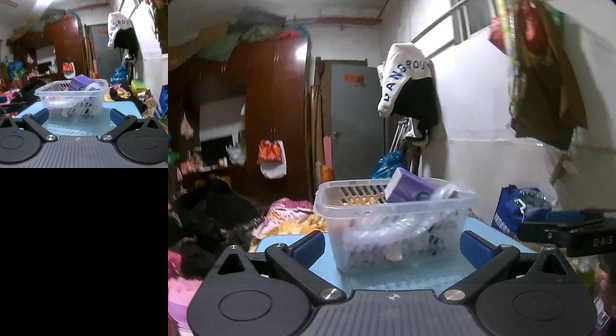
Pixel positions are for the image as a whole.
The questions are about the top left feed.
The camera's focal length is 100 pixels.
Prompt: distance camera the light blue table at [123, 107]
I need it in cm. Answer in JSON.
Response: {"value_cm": 41.0}

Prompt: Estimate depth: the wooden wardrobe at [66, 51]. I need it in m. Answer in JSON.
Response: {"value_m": 2.500}

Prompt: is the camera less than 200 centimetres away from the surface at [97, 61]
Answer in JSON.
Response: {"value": false}

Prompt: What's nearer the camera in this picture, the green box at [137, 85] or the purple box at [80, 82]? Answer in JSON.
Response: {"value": "purple box"}

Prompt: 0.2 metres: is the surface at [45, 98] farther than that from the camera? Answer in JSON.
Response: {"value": true}

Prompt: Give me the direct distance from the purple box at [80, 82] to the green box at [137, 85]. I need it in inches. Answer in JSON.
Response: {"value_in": 40.2}

